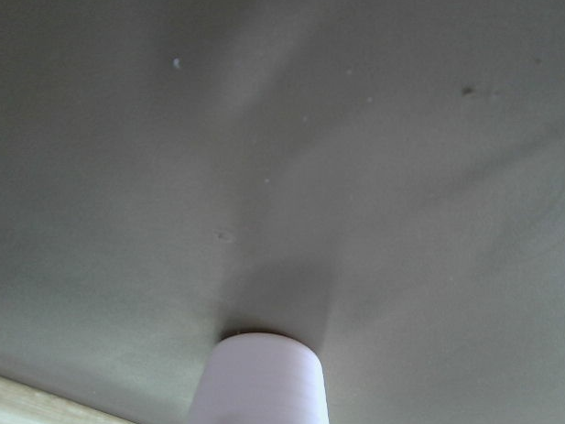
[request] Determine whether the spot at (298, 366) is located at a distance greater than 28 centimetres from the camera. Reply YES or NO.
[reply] NO
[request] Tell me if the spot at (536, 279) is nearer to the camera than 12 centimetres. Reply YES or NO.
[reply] NO
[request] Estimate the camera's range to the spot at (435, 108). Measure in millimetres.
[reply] ~114 millimetres
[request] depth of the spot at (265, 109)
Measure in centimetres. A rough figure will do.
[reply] ~12 centimetres
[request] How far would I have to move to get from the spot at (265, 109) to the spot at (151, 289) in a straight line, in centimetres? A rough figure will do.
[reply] ~10 centimetres
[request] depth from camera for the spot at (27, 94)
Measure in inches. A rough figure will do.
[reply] ~5 inches
